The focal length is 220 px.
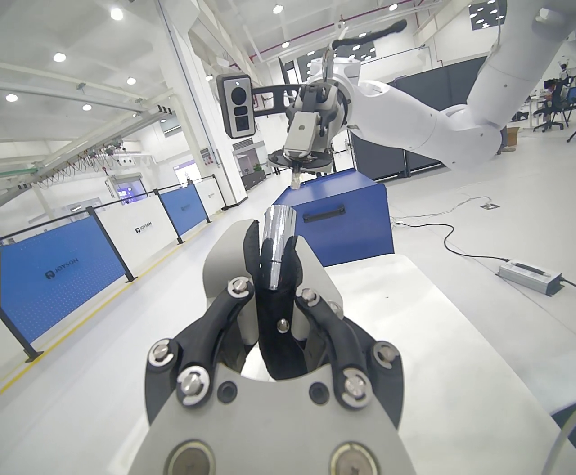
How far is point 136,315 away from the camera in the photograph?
6.997ft

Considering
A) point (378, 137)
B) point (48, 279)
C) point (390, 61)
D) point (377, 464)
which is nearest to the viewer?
point (377, 464)

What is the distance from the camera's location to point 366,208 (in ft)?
2.27

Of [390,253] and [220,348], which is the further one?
[390,253]

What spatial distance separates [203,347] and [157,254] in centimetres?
450.7

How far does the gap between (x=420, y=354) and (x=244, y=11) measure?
286.62 inches

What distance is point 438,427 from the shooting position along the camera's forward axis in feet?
0.84

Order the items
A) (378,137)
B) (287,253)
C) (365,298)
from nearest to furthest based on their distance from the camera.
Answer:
(287,253) < (378,137) < (365,298)

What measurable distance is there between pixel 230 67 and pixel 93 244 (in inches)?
253.23

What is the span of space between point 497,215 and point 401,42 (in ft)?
23.51

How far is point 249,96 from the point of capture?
24.9 centimetres

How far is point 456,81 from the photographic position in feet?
9.27

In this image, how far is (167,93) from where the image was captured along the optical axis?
16.236 ft

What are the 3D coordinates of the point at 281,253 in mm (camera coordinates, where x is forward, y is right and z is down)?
(118, 3, 7)

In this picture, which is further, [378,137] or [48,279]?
[48,279]

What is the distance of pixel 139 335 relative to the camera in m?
1.79

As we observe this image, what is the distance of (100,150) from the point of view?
17.342 feet

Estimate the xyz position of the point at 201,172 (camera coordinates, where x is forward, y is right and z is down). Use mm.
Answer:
(5942, -2065, -1917)

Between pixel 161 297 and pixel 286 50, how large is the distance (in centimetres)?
792.5

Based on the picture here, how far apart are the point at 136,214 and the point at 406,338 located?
4210mm

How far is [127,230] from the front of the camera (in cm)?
339.1

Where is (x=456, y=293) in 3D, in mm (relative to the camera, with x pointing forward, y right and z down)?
(1195, 1045, 305)

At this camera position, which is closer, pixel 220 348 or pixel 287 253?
pixel 220 348
